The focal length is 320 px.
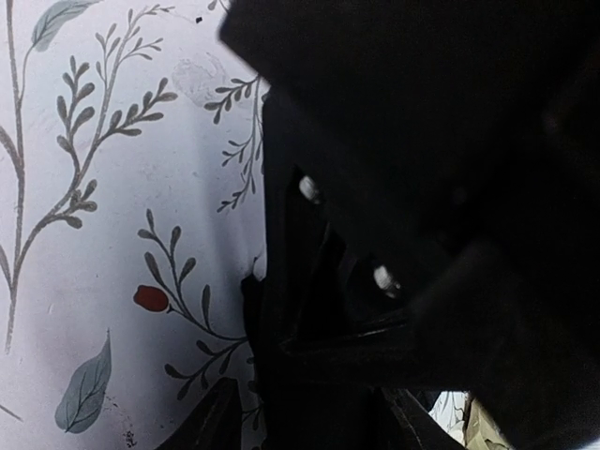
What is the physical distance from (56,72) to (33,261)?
0.052 metres

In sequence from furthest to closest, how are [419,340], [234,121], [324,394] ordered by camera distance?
[234,121] > [324,394] > [419,340]

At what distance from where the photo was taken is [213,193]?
0.329 feet

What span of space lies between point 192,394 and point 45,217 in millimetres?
67

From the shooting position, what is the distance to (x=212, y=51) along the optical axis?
0.339 feet

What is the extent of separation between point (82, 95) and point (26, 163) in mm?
25

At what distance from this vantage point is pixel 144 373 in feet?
0.252

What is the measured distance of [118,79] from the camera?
0.078 meters

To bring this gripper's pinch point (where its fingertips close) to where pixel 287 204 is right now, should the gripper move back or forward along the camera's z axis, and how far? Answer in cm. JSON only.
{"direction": "back", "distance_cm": 2.8}

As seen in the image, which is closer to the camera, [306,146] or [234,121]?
[306,146]

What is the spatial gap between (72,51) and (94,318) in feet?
0.250

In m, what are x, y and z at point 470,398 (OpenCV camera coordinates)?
(0.190, 0.198, 0.287)

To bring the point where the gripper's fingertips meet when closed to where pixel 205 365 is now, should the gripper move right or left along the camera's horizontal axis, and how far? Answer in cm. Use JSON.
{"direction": "left", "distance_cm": 3.2}

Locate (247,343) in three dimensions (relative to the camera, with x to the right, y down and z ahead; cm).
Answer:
(-1.9, 4.1, 10.3)

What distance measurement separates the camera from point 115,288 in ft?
0.246

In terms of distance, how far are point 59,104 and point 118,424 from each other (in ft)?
0.296

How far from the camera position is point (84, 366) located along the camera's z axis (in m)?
0.065

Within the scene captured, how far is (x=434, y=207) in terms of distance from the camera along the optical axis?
35mm

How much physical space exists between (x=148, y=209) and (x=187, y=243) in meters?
0.016

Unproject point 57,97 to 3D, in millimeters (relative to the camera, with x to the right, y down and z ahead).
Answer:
(-67, -34, 65)

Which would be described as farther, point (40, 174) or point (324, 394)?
point (324, 394)

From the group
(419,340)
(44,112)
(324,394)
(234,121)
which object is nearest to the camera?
(419,340)

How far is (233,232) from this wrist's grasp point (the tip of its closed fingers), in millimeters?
56

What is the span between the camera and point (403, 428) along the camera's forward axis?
61 mm

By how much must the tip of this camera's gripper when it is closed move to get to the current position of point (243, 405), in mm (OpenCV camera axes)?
(-22, 12, 5)

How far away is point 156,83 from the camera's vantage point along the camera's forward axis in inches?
3.44

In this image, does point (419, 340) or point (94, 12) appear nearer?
point (419, 340)
